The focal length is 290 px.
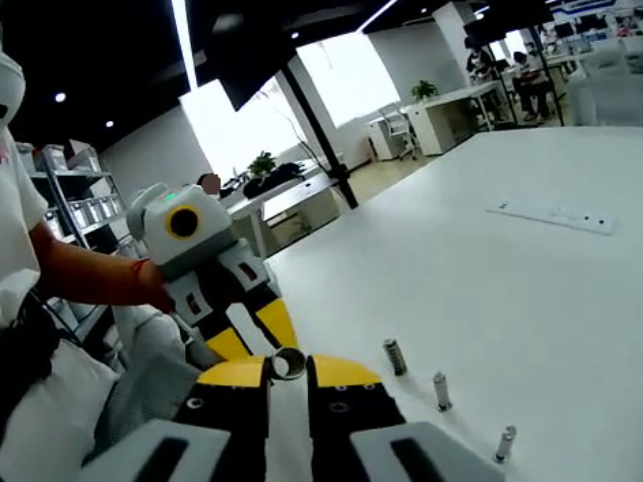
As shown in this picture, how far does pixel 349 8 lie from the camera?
362.1 centimetres

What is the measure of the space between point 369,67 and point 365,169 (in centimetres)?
202.4

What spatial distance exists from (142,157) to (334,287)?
463.3cm

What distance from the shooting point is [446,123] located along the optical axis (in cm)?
349.9

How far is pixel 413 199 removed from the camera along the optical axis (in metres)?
0.773

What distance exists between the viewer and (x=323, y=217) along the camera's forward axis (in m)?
3.257

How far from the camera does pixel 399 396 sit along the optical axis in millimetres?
280

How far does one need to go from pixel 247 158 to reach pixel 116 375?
4462 mm

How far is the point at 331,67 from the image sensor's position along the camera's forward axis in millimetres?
4491

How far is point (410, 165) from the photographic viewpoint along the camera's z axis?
395.9 cm

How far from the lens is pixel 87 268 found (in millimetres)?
276

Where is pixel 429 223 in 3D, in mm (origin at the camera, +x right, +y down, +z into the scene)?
(241, -35, 606)

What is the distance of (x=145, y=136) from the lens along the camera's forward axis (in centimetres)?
381.5

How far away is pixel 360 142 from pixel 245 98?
4.251 m

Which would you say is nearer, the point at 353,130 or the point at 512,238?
the point at 512,238

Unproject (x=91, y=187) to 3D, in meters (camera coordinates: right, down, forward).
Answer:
(-2.846, -0.636, 2.703)

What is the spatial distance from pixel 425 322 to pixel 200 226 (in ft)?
1.014

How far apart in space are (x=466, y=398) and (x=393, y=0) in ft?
17.049

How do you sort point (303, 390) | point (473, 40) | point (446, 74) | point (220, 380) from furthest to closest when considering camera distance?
point (446, 74) → point (473, 40) → point (303, 390) → point (220, 380)

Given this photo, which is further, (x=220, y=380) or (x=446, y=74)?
(x=446, y=74)

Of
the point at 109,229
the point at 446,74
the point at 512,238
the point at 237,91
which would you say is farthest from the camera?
the point at 446,74

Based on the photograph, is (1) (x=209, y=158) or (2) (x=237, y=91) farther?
(1) (x=209, y=158)

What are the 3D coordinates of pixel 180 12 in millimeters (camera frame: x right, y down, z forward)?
(-1203, -2033, 1723)
